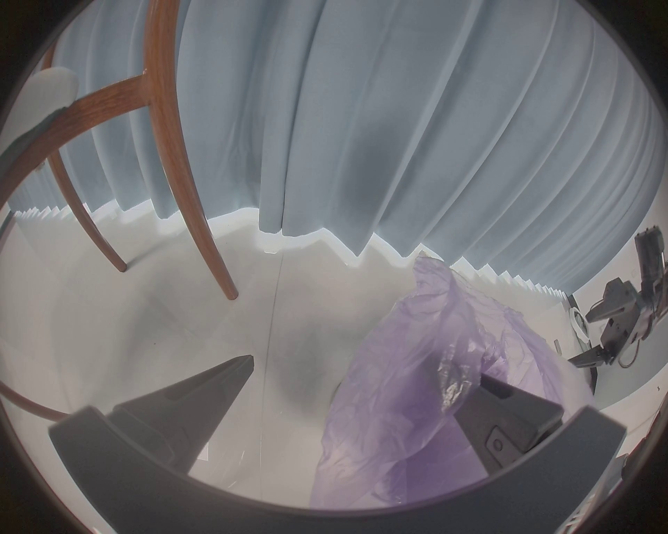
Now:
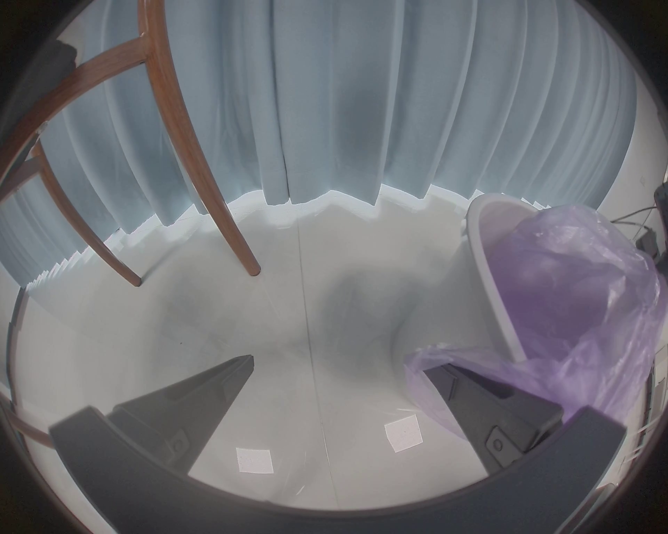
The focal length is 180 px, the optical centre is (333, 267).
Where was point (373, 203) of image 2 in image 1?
[357, 254]
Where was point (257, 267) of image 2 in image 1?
[234, 292]
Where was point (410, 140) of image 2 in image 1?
[410, 203]
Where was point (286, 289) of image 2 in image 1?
[256, 320]
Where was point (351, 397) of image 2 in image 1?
[289, 425]
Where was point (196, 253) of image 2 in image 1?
[182, 257]
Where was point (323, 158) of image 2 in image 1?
[322, 200]
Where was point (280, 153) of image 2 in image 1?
[281, 189]
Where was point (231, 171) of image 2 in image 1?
[233, 186]
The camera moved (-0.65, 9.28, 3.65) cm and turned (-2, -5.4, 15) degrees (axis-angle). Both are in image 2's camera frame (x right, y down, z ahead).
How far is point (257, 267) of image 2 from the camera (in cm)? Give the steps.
Match in image 1: (234, 292)
Lens distortion: too large to triangulate
Estimated depth ≈ 34.7 cm
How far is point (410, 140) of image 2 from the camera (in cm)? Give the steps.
Match in image 1: (410, 203)
Lens distortion: too large to triangulate
Estimated depth ≈ 40.1 cm
